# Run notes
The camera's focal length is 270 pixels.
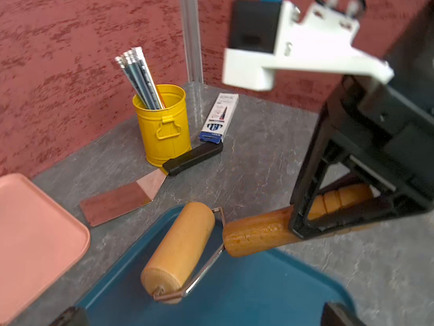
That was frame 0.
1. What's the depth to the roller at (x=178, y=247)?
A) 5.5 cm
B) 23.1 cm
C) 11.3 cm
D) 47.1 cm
B
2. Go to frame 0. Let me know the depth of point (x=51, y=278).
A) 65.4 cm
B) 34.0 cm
B
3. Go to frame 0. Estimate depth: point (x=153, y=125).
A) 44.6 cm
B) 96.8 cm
A
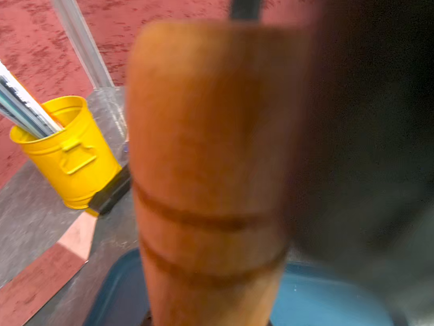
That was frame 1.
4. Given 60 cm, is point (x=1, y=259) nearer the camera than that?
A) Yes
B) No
A
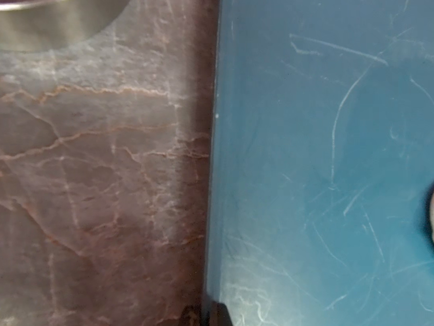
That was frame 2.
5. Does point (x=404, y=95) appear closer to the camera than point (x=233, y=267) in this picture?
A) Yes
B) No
B
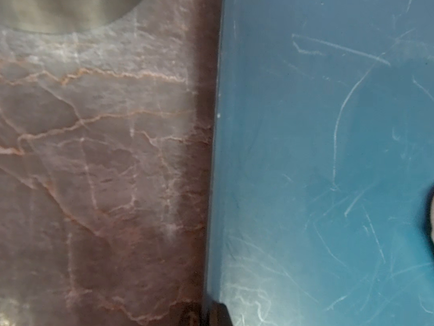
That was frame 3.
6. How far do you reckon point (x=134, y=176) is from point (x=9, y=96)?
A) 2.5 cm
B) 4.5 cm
B
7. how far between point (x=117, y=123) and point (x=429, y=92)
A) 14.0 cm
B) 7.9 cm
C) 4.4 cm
A
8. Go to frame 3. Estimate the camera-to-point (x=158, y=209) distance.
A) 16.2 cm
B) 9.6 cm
B
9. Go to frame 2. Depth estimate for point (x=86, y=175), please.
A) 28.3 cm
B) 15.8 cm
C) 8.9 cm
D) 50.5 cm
C
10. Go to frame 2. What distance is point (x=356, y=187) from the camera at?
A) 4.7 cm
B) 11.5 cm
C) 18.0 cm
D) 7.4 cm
B
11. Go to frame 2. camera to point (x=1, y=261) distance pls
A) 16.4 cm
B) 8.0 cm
B
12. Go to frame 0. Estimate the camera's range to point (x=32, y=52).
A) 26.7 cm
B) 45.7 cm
B
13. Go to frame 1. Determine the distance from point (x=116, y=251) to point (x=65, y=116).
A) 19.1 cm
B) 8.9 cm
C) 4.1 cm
A
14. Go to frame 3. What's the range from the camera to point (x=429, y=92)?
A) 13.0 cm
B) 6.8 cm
A
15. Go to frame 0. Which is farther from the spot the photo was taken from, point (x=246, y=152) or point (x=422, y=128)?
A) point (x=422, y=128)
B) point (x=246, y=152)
B
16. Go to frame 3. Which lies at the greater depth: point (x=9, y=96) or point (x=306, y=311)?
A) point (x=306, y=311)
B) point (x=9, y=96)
A
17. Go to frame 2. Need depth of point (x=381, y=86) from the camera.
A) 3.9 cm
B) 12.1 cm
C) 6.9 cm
B
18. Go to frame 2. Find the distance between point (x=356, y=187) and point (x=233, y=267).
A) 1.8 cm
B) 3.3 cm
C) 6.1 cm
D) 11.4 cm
C
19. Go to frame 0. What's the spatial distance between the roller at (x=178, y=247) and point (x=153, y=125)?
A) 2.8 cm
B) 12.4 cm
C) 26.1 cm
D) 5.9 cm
C
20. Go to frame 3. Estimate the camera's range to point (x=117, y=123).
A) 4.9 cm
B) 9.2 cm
B
